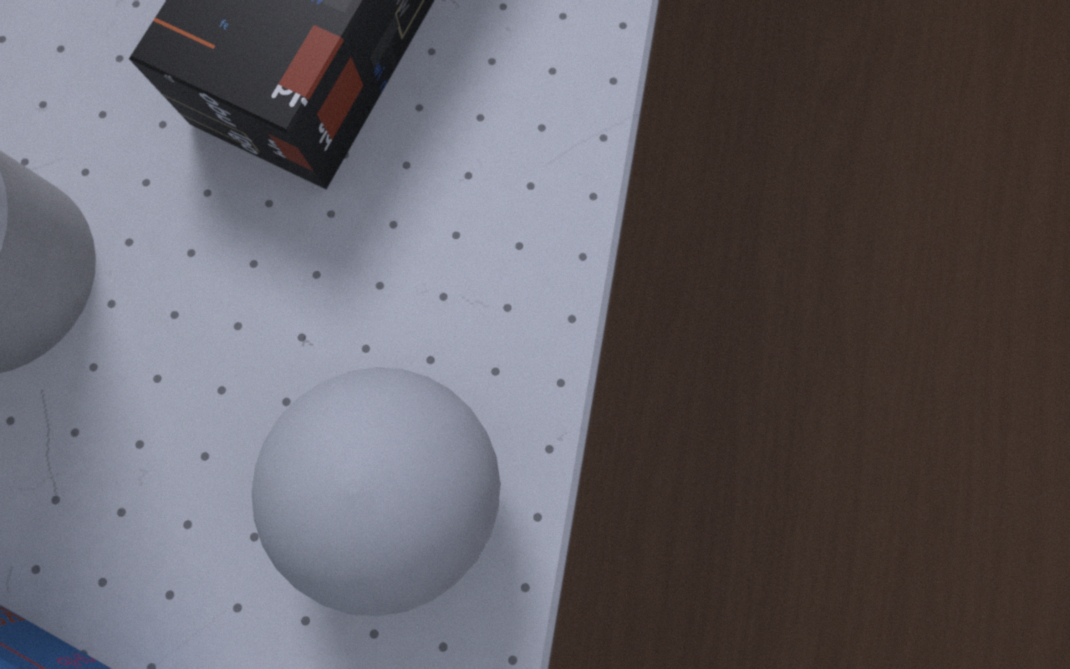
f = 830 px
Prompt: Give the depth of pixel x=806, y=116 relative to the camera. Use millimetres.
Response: About 1200 mm.

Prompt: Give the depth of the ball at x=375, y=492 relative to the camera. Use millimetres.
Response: About 167 mm.

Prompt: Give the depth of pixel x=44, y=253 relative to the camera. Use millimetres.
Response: About 211 mm.

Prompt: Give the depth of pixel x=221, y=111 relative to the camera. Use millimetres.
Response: About 212 mm.

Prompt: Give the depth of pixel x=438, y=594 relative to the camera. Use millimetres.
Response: About 186 mm.

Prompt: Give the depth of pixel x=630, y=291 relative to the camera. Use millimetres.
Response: About 1151 mm.

